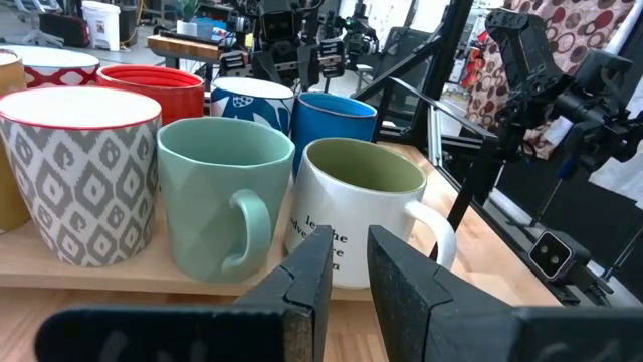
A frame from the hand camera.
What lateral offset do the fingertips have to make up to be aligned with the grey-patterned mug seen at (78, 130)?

left 14.2 cm

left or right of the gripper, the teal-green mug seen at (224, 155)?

left

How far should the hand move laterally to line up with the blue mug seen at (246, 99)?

left 8.1 cm

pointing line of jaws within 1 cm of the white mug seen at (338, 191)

nope

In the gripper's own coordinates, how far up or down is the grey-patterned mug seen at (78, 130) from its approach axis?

up 2.3 cm

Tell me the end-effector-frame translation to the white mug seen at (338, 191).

left 0.1 cm / down 2.2 cm / forward 10.1 cm

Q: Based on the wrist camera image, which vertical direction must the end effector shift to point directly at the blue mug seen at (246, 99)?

up

